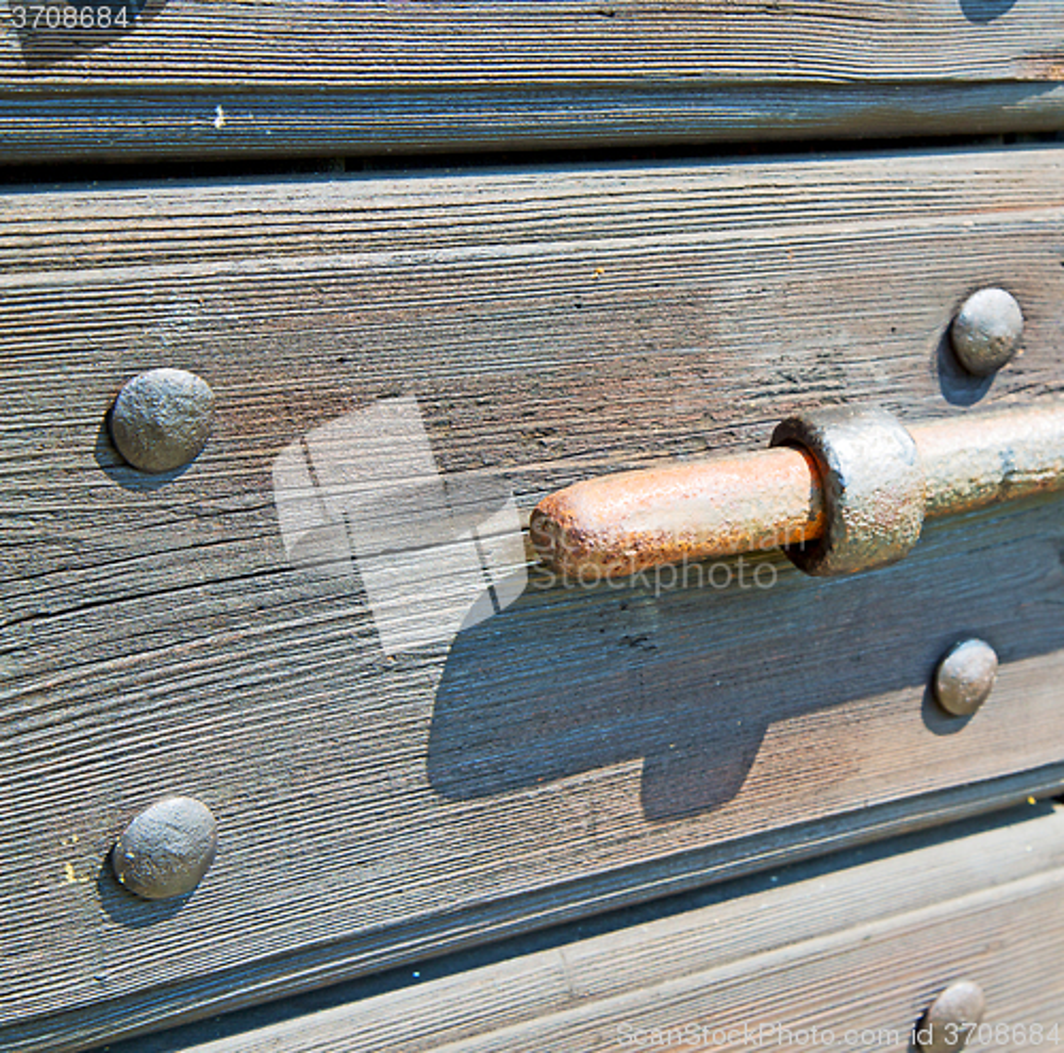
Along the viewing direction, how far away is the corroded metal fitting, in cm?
28.4

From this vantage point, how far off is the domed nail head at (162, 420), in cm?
26.8

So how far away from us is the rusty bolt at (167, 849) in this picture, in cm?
27.9

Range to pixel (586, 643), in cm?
31.6

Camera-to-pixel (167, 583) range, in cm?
27.6

